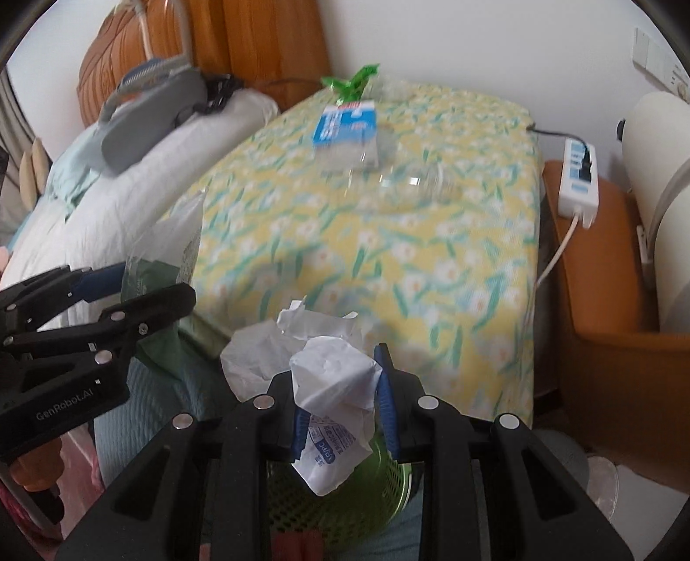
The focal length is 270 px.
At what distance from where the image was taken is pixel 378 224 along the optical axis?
22.1cm

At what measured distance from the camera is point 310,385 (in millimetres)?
86

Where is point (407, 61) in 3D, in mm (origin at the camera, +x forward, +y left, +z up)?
(399, -126, 442)

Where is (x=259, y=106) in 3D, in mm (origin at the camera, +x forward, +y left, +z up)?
(396, 153, 315)

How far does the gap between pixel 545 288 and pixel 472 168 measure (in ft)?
0.616

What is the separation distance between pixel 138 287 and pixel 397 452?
137 millimetres

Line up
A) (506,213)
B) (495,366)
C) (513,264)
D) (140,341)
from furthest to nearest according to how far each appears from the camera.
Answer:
(506,213)
(513,264)
(495,366)
(140,341)

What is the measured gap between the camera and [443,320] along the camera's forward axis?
16.7 cm

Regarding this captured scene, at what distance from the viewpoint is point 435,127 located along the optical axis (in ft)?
0.999

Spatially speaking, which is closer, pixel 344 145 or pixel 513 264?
pixel 513 264

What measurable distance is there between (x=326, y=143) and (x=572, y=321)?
304 millimetres

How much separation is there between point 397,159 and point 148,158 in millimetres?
368

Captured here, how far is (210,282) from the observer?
215 millimetres

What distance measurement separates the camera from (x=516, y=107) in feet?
1.088

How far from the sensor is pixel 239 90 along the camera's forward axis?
0.388 m

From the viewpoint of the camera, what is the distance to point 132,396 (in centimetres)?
20.7

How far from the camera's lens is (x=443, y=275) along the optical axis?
0.185 metres

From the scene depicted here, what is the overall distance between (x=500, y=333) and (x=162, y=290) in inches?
7.84

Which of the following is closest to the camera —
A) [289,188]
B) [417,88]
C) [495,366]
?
[495,366]

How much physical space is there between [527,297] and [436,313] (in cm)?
7.5

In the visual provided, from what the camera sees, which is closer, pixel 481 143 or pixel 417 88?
pixel 481 143

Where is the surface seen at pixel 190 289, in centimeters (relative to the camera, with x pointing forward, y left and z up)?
(12.6, 8.1, -0.4)

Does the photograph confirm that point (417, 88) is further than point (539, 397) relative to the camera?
Yes
